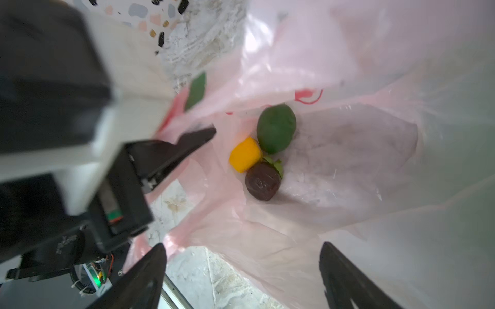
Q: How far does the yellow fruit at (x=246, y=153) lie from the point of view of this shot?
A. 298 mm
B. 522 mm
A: A
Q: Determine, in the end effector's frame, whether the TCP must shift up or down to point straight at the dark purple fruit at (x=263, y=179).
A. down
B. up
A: A
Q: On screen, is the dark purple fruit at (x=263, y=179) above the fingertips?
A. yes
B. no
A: A
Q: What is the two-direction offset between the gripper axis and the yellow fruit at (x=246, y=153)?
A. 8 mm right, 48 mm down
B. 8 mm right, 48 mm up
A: A
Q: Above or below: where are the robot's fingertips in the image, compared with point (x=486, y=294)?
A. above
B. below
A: A
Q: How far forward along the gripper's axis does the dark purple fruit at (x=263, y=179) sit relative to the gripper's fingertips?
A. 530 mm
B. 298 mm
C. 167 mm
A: C
